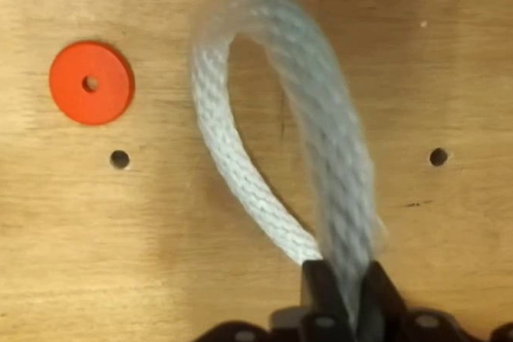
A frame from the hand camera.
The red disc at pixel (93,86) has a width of 4 centimetres.
